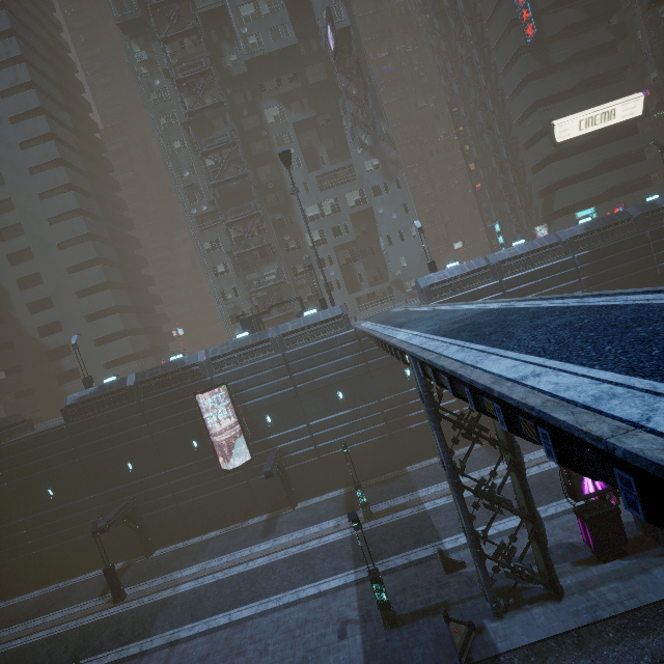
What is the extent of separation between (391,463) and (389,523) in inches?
246

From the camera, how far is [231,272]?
39250mm

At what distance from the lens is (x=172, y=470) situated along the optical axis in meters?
26.4

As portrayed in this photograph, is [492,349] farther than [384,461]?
No

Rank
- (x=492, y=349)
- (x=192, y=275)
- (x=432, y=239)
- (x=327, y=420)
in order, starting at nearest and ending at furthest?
1. (x=492, y=349)
2. (x=327, y=420)
3. (x=432, y=239)
4. (x=192, y=275)

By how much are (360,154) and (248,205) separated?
47.9 ft

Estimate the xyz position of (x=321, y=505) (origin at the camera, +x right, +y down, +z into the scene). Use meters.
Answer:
(-0.83, 13.28, 25.38)

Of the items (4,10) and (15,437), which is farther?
(4,10)

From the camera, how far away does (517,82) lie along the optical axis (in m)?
38.1

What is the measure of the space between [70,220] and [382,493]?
44851 millimetres

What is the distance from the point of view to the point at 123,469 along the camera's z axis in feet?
87.0

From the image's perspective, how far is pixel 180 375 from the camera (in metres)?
26.6

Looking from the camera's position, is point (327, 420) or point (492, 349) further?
point (327, 420)

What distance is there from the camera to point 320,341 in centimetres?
2602

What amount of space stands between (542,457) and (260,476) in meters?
20.5

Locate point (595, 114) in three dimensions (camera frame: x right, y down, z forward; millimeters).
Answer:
(28593, -23630, 36094)

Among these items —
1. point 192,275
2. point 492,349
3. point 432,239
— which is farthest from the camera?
point 192,275

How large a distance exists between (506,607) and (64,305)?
4900 cm

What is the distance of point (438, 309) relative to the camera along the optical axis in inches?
691

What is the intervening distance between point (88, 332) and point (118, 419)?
19355 mm

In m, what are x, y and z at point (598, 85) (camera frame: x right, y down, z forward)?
(30.41, -28.16, 37.94)

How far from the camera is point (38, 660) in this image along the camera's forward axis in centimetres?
1931

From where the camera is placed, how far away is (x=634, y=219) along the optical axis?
26.3m
